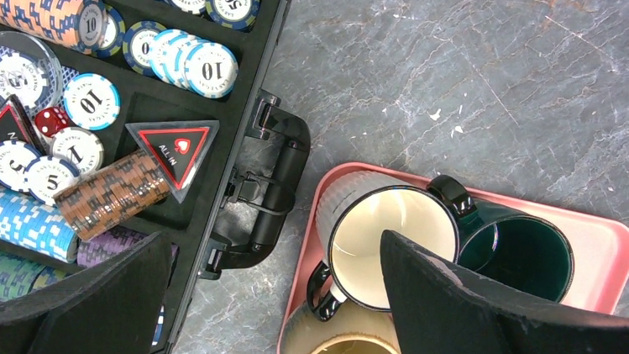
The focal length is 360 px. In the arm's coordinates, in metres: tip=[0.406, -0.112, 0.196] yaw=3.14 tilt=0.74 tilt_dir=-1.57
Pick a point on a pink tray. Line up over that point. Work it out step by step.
Pink tray: pixel (598, 235)
Going straight down, the gripper lands at: (276, 188)
Offset right in the picture ≈ 0.304 m
Offset up in the picture ≈ -0.053 m
Picture right, in the arm's axes = (cos(yaw), sin(yaw)) = (cos(3.14), sin(3.14)) = (-1.000, 0.002)
Picture up, in the arm's axes = (-sin(yaw), cos(yaw)) = (-0.002, -1.000)
Move = offset right × picture right + offset up × picture up = 0.304 × (-1.000, 0.002) + (-0.053) × (-0.002, -1.000) = (-0.304, 0.054) m
Goal = tip + move = (0.406, -0.112) + (-0.304, 0.054) = (0.102, -0.058) m
Length of the move = √((-0.304)² + 0.054²) = 0.309 m
Lined up before moving (within 0.02 m)? 0.309 ≥ 0.02, so no
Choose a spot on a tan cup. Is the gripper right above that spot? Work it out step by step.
Tan cup: pixel (340, 353)
Going straight down, the gripper lands at: (276, 188)
Offset right in the picture ≈ 0.058 m
Offset up in the picture ≈ -0.161 m
Picture right, in the arm's axes = (cos(yaw), sin(yaw)) = (cos(3.14), sin(3.14)) = (-1.000, 0.002)
Picture up, in the arm's axes = (-sin(yaw), cos(yaw)) = (-0.002, -1.000)
Move = offset right × picture right + offset up × picture up = 0.058 × (-1.000, 0.002) + (-0.161) × (-0.002, -1.000) = (-0.058, 0.161) m
Goal = tip + move = (0.406, -0.112) + (-0.058, 0.161) = (0.348, 0.049) m
Length of the move = √((-0.058)² + 0.161²) = 0.171 m
Lined up (within 0.02 m)? 0.171 ≥ 0.02, so no
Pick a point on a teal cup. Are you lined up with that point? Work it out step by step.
Teal cup: pixel (516, 250)
Going straight down, the gripper lands at: (276, 188)
Offset right in the picture ≈ 0.204 m
Offset up in the picture ≈ -0.055 m
Picture right, in the arm's axes = (cos(yaw), sin(yaw)) = (cos(3.14), sin(3.14)) = (-1.000, 0.002)
Picture up, in the arm's axes = (-sin(yaw), cos(yaw)) = (-0.002, -1.000)
Move = offset right × picture right + offset up × picture up = 0.204 × (-1.000, 0.002) + (-0.055) × (-0.002, -1.000) = (-0.204, 0.055) m
Goal = tip + move = (0.406, -0.112) + (-0.204, 0.055) = (0.202, -0.057) m
Length of the move = √((-0.204)² + 0.055²) = 0.211 m
Lined up (within 0.02 m)? 0.211 ≥ 0.02, so no
